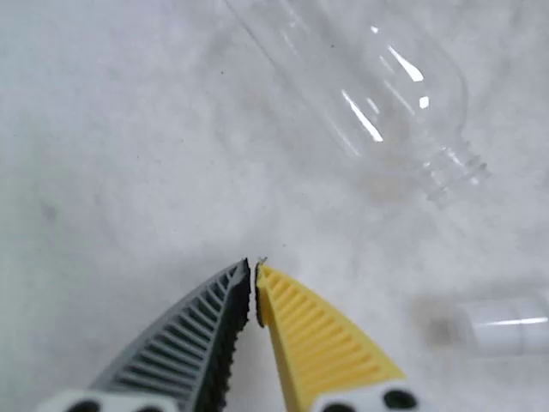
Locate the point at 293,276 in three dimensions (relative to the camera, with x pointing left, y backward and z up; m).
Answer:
(-0.006, -0.143, -0.026)

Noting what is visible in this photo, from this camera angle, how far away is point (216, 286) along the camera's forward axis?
4.49 inches

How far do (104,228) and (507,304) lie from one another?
0.152 m

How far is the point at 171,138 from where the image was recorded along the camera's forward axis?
0.526 feet

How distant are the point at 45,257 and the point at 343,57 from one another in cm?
14.5

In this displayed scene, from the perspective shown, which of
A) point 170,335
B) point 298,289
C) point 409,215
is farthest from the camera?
point 409,215

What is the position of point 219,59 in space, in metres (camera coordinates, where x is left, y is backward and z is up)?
(0.024, -0.164, 0.062)

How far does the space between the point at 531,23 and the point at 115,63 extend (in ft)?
0.559

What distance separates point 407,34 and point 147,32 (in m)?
0.111

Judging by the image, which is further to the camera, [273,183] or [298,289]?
[273,183]

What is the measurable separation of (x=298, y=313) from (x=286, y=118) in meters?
0.081

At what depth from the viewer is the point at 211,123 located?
0.522ft

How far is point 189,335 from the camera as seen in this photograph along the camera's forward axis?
0.302 ft

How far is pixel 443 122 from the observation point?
145 mm

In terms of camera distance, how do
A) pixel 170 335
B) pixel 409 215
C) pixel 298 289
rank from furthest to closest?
pixel 409 215 > pixel 298 289 > pixel 170 335

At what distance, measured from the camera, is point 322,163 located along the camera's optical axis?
0.149m

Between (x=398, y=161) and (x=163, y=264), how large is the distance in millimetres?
98

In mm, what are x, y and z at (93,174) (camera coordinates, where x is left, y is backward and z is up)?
(77, -163, 13)

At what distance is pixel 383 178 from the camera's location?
145 mm

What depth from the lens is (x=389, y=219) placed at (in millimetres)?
142

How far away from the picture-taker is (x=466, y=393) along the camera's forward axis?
0.419 ft

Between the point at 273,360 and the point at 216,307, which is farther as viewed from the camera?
the point at 273,360

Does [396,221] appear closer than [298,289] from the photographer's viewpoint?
No
